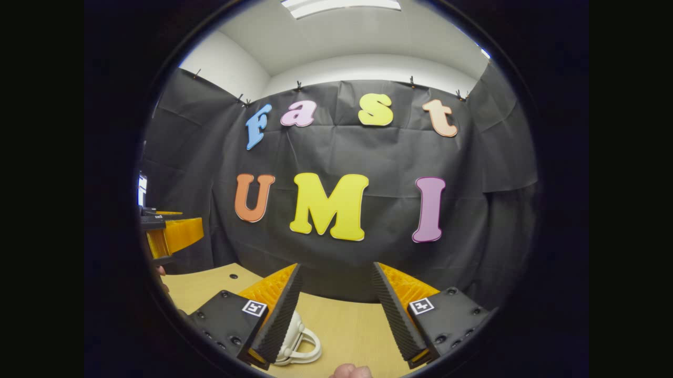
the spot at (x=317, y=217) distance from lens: 84.0 centimeters.
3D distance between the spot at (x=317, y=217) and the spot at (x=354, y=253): 26.9 centimeters.
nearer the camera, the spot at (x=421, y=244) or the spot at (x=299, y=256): The spot at (x=421, y=244).
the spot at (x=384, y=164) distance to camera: 77.2 centimeters.
